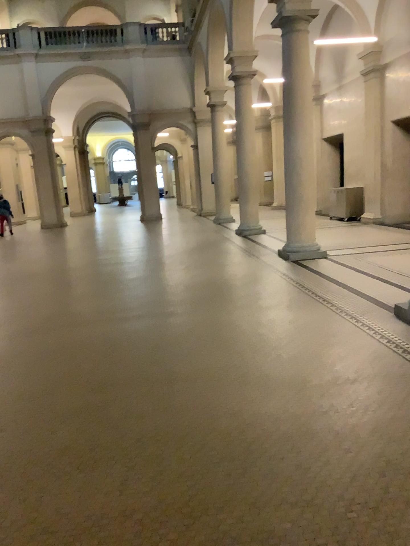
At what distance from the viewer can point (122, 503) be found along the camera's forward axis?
7.43ft

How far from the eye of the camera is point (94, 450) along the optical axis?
2.73 m

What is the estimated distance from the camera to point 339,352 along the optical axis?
12.9 ft

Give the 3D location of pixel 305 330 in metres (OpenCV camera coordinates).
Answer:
(1.01, 0.63, 4.52)

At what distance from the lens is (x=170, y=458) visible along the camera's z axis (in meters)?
2.60

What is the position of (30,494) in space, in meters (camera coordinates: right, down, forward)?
(-0.90, 1.18, 2.36)

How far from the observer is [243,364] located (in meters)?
3.84

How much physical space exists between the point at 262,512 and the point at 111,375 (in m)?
1.99

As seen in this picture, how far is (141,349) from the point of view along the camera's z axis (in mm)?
4344

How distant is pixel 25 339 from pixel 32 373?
981 mm

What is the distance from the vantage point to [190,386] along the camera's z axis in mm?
3512

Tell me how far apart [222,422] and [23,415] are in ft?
4.65

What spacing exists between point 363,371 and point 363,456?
1115mm

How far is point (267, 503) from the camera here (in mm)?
2199

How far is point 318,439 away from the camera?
2.70 metres

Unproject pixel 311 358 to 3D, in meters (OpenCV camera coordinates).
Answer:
(0.91, 0.77, 3.86)

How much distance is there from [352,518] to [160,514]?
89 centimetres
